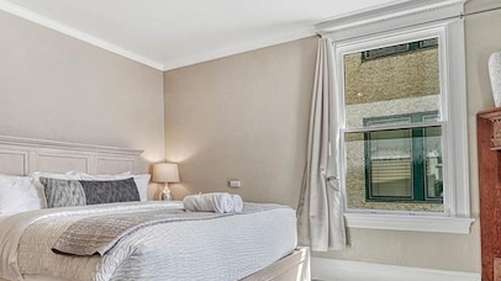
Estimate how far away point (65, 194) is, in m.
2.916
